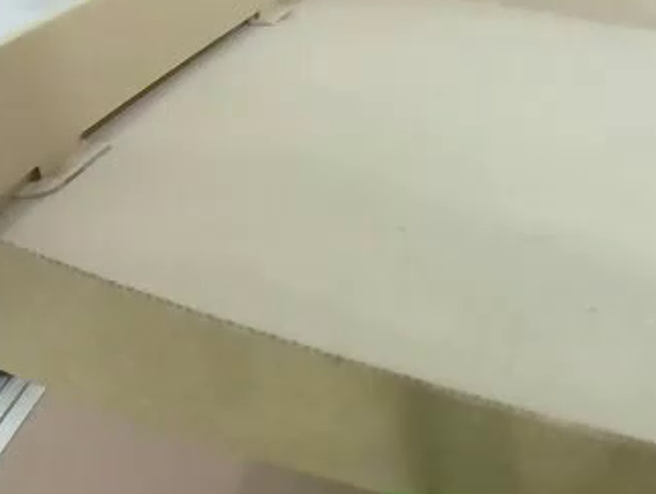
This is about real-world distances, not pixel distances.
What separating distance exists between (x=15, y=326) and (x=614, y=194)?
16.4 centimetres

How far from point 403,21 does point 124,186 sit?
190 mm

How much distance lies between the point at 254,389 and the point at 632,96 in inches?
9.08

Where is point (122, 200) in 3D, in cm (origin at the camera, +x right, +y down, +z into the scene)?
(-5.6, -1.3, 19.8)

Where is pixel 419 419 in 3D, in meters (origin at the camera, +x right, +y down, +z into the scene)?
(0.013, 0.025, 0.103)

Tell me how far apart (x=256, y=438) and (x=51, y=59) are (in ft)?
0.442

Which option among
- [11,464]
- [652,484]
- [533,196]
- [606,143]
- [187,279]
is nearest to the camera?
[652,484]

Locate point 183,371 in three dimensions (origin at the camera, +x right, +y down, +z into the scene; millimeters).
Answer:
(-23, 19, 115)

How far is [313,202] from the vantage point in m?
0.197

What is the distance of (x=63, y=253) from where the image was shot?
0.578ft

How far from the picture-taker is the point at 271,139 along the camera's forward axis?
0.749 feet

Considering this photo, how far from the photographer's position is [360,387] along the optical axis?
0.339 feet

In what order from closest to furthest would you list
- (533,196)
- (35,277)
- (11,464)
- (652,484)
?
(652,484) → (35,277) → (533,196) → (11,464)

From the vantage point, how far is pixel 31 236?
181 mm

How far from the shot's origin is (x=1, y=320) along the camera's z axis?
0.412ft

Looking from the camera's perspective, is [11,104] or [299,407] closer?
[299,407]

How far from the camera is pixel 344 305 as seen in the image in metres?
0.160

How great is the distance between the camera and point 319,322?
155 mm

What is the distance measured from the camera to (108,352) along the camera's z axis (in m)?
0.119

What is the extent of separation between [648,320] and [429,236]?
0.189ft

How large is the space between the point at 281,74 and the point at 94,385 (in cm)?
17.6

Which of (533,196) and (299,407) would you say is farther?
(533,196)
